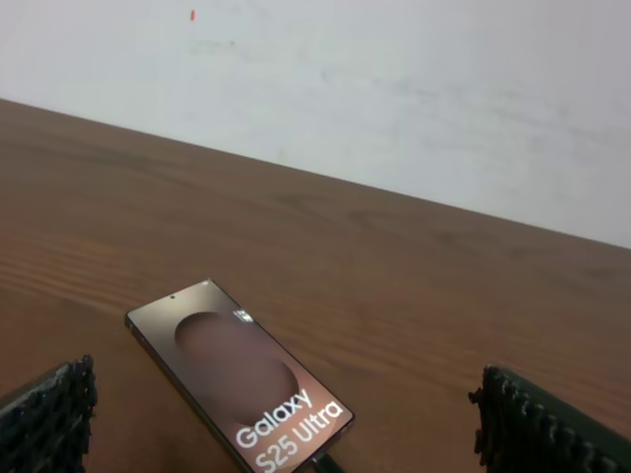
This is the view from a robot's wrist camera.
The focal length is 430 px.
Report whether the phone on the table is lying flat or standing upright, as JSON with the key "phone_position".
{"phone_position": "lying flat"}
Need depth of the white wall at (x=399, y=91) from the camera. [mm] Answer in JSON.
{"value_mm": 560}
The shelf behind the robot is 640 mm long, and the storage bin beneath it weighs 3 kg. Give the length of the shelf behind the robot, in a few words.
640 mm
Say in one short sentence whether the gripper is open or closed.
The gripper is open.
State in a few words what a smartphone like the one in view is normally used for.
Calls, messages and apps
